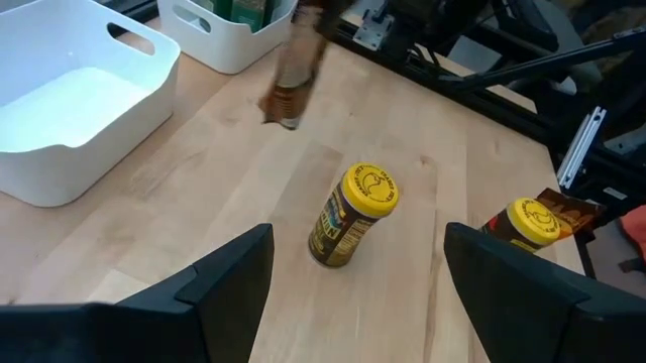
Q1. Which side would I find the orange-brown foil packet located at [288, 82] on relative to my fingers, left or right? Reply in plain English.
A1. Easy: left.

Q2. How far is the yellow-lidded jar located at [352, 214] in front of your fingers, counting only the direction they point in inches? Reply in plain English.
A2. 5.6 inches in the pointing direction.

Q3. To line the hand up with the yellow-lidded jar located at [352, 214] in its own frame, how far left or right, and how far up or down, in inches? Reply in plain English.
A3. It's 0.4 inches right and 2.2 inches down.

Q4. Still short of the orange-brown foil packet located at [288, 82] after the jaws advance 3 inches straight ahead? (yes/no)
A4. yes

